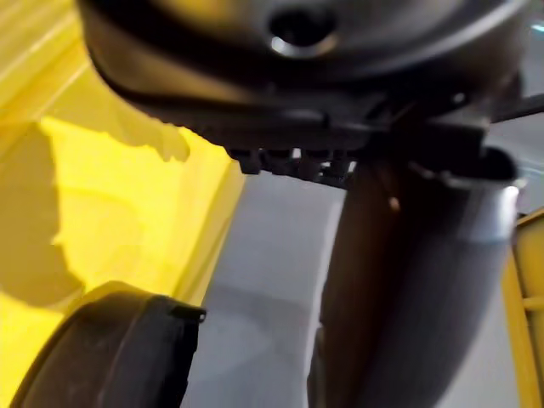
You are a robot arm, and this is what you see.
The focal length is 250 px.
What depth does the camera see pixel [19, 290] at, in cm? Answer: 10.4 cm
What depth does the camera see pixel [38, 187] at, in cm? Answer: 10.0 cm
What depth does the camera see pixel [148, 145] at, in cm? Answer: 17.7 cm
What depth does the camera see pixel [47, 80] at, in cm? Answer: 9.4 cm
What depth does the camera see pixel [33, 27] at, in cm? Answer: 8.9 cm
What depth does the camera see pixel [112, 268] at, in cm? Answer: 16.9 cm
